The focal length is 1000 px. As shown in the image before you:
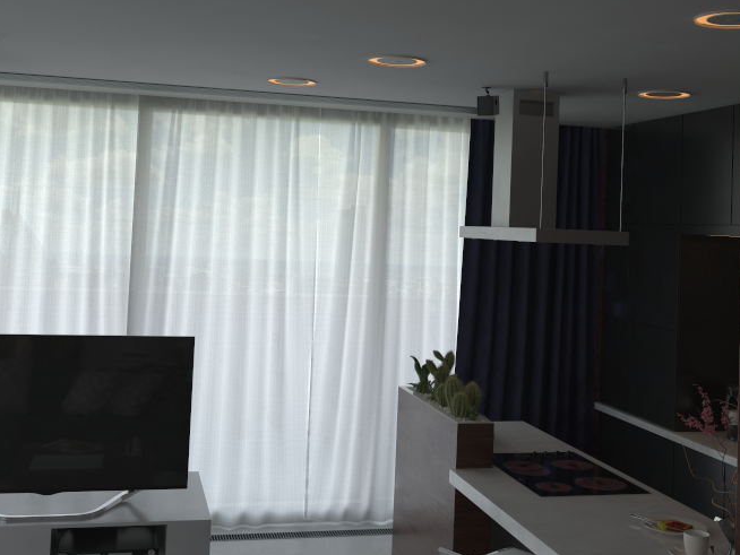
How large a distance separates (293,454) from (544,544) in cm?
289

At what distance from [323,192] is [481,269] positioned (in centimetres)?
114

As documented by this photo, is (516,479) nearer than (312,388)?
Yes

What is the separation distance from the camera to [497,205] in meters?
5.07

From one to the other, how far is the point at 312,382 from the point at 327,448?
409 mm

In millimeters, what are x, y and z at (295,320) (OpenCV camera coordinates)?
(-452, 258, 6177)

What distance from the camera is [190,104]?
5.97 m

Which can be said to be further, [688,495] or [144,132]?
[144,132]

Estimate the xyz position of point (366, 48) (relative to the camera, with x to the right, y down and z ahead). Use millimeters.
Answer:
(-16, -919, 3937)

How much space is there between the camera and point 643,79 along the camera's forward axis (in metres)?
4.43

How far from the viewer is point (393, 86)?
4996 mm

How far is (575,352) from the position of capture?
6.63m

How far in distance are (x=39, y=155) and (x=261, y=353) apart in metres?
1.75

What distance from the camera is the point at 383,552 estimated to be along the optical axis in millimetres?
5837

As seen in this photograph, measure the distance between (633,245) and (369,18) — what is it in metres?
3.28

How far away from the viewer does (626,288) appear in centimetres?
621

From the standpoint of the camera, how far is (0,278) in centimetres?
579

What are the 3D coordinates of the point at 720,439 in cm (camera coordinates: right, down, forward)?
(191, 88, 551)

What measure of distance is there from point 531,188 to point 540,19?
5.68 feet

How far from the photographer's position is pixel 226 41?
3.93m

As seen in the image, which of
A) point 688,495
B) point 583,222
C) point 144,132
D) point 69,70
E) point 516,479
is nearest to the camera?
point 516,479

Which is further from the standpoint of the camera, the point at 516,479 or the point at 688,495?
the point at 688,495

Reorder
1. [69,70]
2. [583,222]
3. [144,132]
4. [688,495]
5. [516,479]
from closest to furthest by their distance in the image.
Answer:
[516,479], [69,70], [688,495], [144,132], [583,222]
